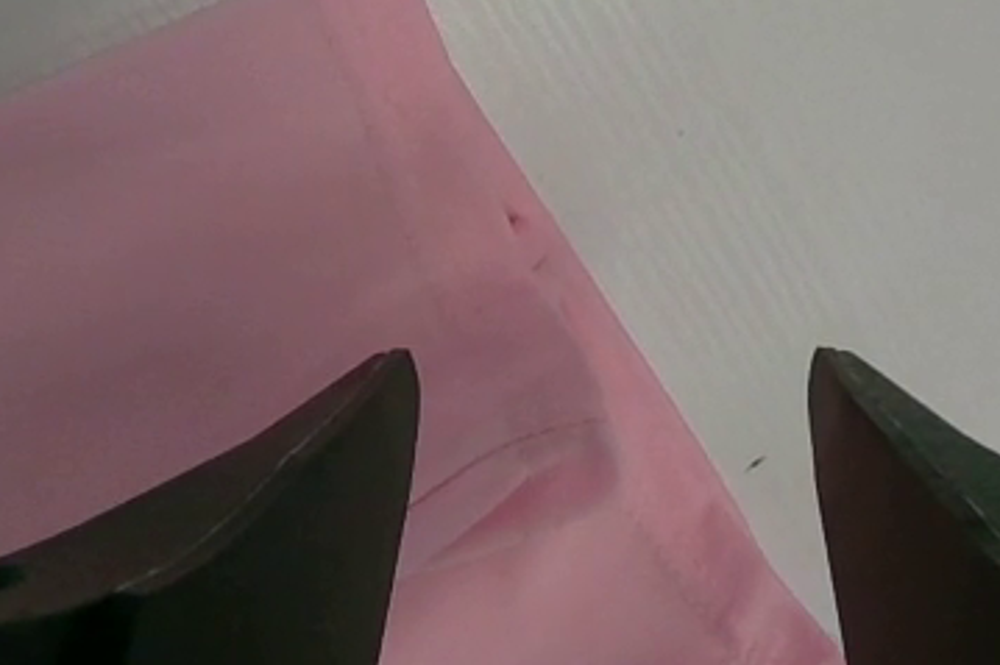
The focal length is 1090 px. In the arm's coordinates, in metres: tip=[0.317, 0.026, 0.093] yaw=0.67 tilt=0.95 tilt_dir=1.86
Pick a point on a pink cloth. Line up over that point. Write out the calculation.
Pink cloth: pixel (68, 293)
Spot straight below the gripper: (434, 328)
Gap right in the picture ≈ -0.065 m
Gap up in the picture ≈ 0.010 m
Picture right, in the arm's axes = (cos(yaw), sin(yaw)) = (cos(0.67), sin(0.67)) = (0.784, 0.621)
Picture up, in the arm's axes = (-sin(yaw), cos(yaw)) = (-0.621, 0.784)
Move = gap right × picture right + gap up × picture up = -0.065 × (0.784, 0.621) + 0.010 × (-0.621, 0.784) = (-0.057, -0.033) m
Target = tip + move = (0.317, 0.026) + (-0.057, -0.033) = (0.260, -0.007) m
Distance to move = √((-0.057)² + (-0.033)²) = 0.066 m
Already lined up (within 0.02 m)? 0.066 ≥ 0.02, so no
